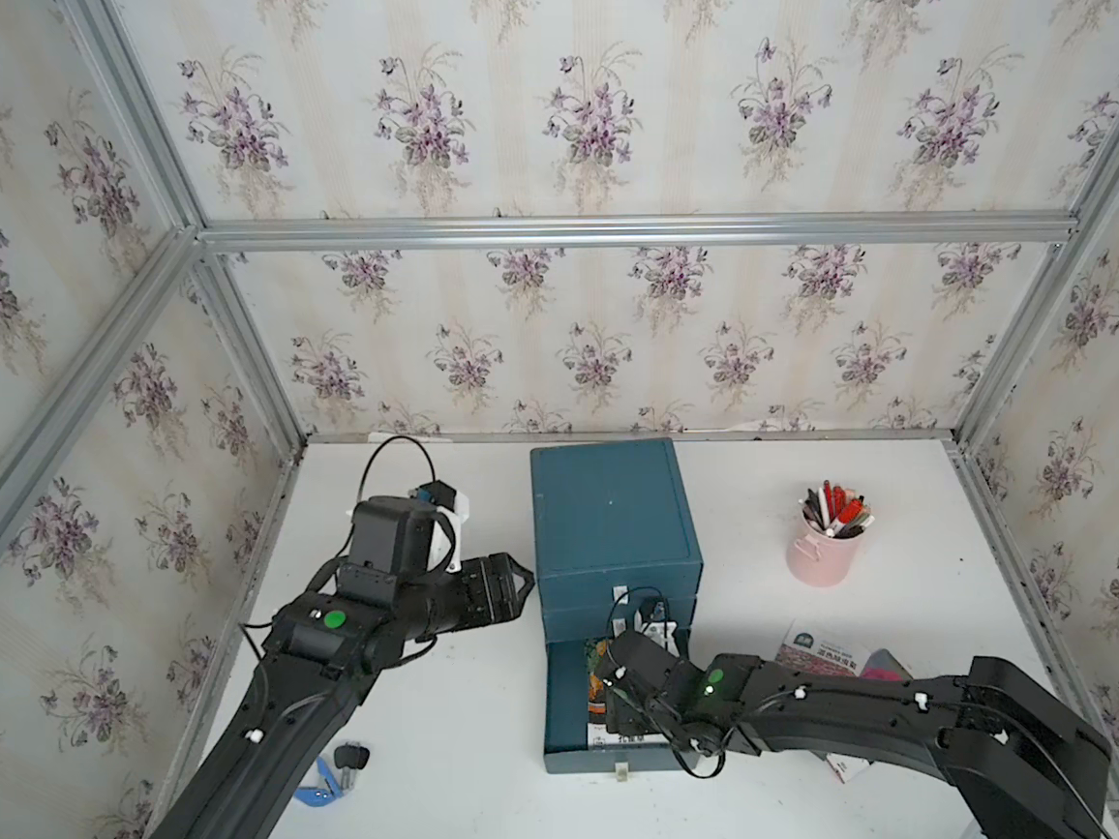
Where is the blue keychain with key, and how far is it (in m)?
(350, 760), 0.843 m
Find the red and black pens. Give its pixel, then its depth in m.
(828, 507), 1.001 m
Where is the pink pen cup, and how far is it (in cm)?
(820, 559), 97.3 cm
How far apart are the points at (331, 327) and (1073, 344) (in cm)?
110.2
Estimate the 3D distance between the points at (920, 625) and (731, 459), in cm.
42.1
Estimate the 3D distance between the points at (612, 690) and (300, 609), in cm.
29.6
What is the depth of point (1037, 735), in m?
0.50
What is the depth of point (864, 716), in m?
0.52
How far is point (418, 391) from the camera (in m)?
1.19
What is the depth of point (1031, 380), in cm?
111.6
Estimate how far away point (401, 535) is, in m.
0.57
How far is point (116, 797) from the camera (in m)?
0.82
